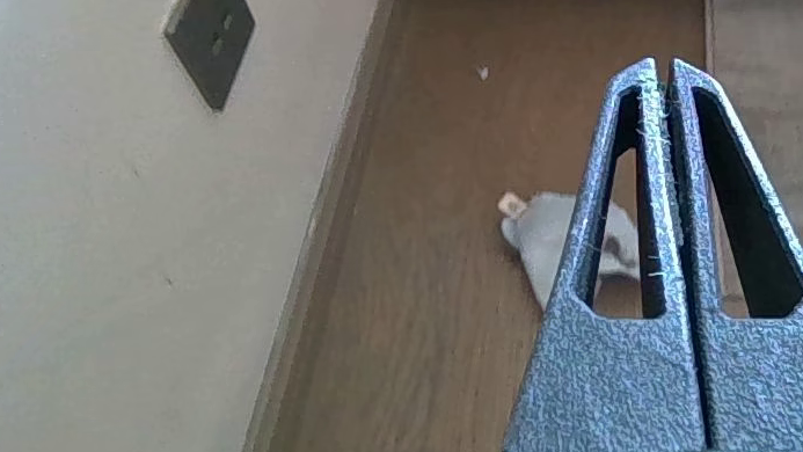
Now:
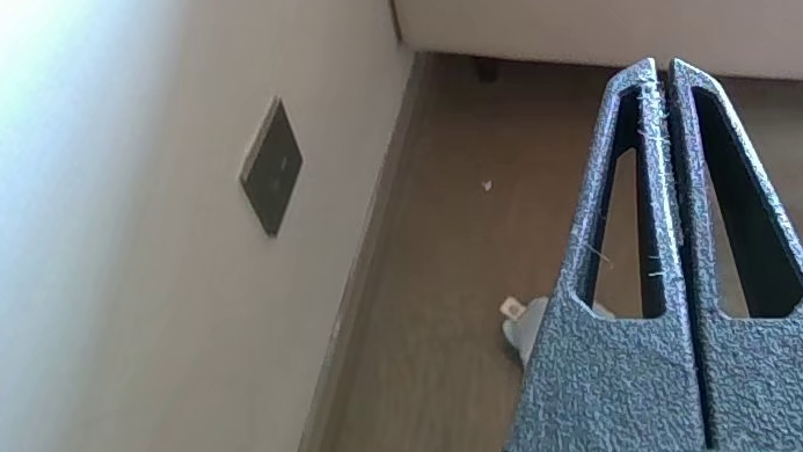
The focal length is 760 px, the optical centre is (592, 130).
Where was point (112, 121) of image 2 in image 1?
out of view
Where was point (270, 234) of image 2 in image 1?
[213, 106]
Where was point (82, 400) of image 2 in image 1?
out of view
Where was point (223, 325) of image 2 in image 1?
[152, 210]
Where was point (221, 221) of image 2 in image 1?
[139, 81]
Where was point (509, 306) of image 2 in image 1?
[508, 203]
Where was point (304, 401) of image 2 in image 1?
[275, 305]
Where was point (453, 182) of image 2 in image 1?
[446, 69]
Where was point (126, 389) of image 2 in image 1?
[1, 282]
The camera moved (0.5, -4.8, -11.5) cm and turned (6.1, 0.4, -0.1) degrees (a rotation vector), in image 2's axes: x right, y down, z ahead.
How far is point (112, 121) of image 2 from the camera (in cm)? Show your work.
Same point in image 1: out of view, so can't triangulate
Depth by eye ≈ 40.8 cm
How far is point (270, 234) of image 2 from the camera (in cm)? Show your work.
Same point in image 1: (213, 106)
Lens distortion: small
Corrected for the turn = (213, 106) rotated by (-6.1, -0.4, 0.1) degrees = (205, 186)
Shift in x = 205 - 270 = -65 px
Pixels from centre = 205 - 592 = -387 px
Depth = (focal length * move right - pixels from centre * move ahead) / shift = (760 * 0.5 - (-387) * (-11.5)) / (-65) = (380 - 4450.5) / (-65) = -4070.5 / (-65) = 62.6 cm
